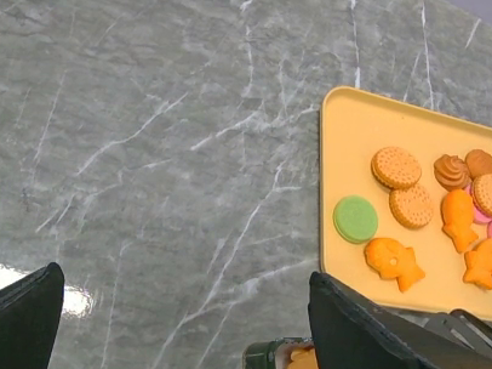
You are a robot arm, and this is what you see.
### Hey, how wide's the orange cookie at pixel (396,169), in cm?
4.9

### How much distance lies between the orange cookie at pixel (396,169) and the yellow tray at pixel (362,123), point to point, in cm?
6.3

